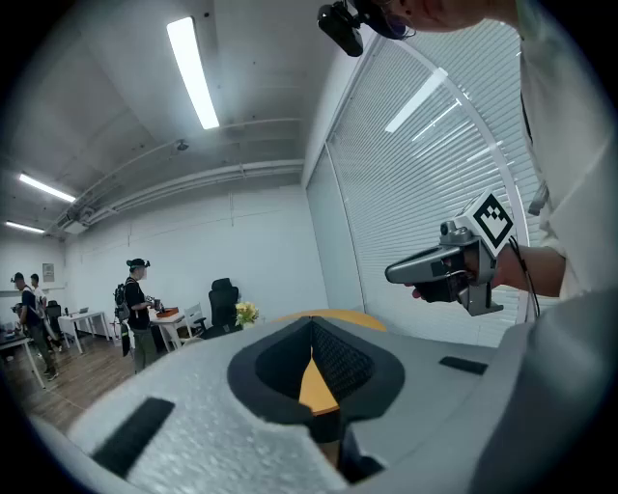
(1) What's the z-distance of the surface at 246,127 from the camera?
Solution: approx. 201 centimeters
(2) dist the surface at 246,127 to the surface at 331,273?
Solution: approx. 281 centimeters
(3) What's the distance from my viewpoint to the surface at 186,166?
Solution: approx. 216 centimeters
(4) how about the surface at 195,244, is it farther than 400 centimeters from the camera
Solution: nope
